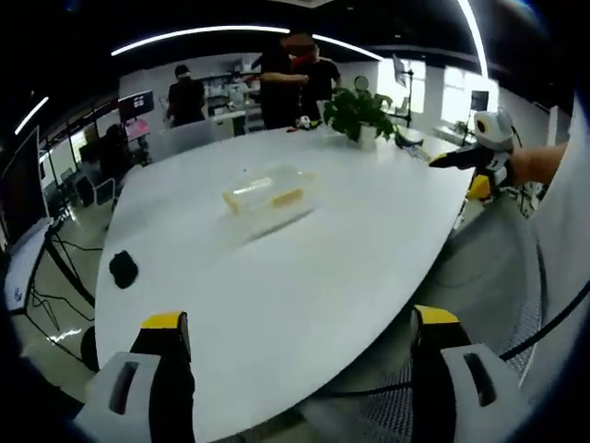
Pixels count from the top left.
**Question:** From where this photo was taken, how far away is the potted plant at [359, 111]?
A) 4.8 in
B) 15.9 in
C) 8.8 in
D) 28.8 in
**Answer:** D

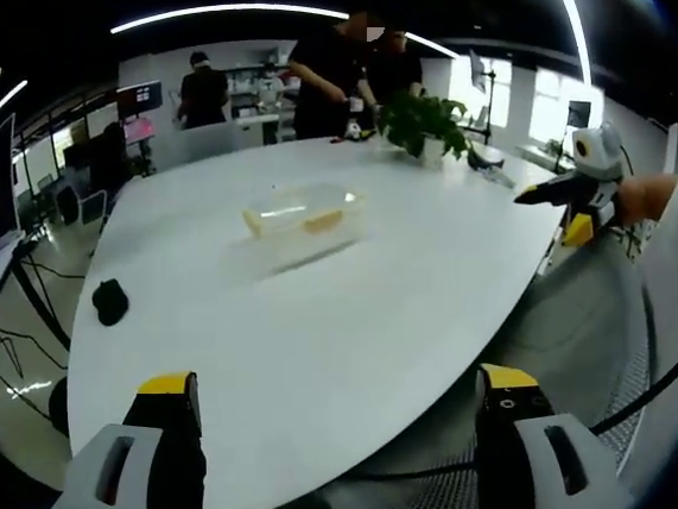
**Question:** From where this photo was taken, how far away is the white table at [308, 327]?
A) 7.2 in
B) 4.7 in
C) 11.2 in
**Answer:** C

